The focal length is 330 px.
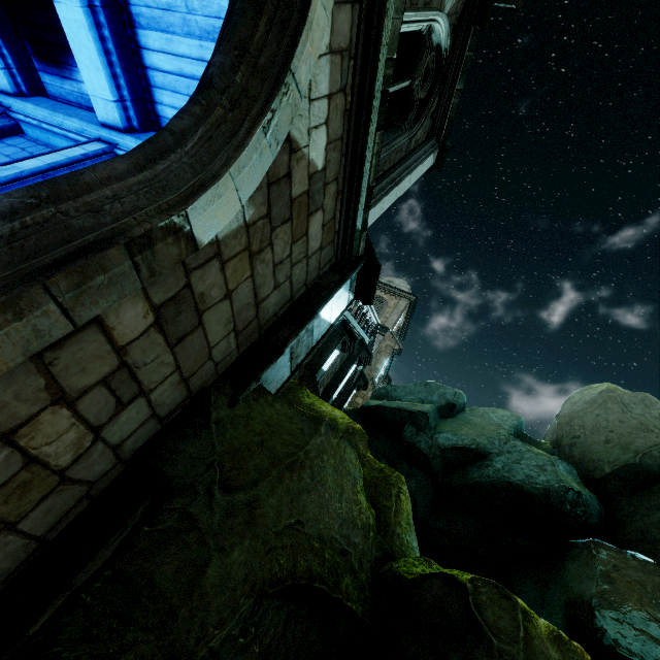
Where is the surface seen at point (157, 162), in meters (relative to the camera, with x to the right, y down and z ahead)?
(-1.05, -1.02, 2.00)

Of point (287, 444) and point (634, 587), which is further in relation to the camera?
point (634, 587)

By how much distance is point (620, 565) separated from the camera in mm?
8555

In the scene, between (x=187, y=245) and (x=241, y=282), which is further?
(x=241, y=282)

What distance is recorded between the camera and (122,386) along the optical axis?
7.54ft

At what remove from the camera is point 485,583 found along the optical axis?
90.6 inches

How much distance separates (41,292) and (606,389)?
15.4 m

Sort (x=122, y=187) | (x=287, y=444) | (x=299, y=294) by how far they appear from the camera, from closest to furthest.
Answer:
1. (x=122, y=187)
2. (x=287, y=444)
3. (x=299, y=294)

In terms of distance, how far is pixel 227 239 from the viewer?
2.63 metres

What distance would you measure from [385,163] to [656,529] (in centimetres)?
1188

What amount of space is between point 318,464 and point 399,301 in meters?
27.1

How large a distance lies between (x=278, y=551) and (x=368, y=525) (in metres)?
1.19

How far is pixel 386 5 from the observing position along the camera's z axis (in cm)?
292

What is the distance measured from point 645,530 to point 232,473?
12259 millimetres

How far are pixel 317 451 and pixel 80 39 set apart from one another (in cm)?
648

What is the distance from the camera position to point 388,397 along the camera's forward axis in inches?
611

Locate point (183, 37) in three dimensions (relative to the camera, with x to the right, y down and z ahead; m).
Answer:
(-1.98, -3.95, 4.46)

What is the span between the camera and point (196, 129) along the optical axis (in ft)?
7.02

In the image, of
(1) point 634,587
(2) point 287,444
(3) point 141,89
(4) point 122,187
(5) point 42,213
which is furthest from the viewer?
(1) point 634,587

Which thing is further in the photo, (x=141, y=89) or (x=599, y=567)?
(x=599, y=567)

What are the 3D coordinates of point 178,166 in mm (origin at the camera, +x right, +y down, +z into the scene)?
(-946, -1024, 2066)

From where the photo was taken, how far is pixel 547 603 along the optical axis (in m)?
9.99

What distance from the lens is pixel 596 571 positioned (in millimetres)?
8602
